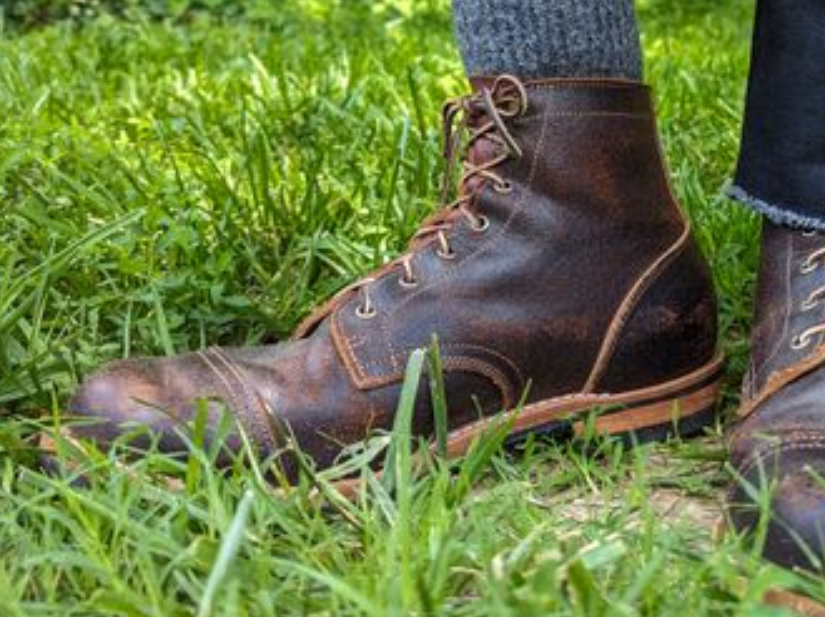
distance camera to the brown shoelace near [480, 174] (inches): 32.4
